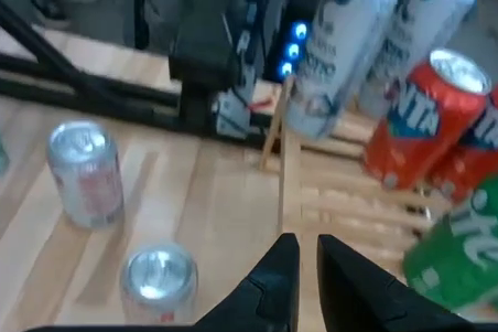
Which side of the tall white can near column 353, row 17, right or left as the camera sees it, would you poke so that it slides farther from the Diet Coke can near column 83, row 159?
left
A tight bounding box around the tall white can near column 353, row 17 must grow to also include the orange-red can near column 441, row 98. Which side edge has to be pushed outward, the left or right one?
right
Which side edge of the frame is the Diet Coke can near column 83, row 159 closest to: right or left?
left
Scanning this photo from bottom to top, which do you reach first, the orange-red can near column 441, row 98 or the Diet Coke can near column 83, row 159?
the Diet Coke can
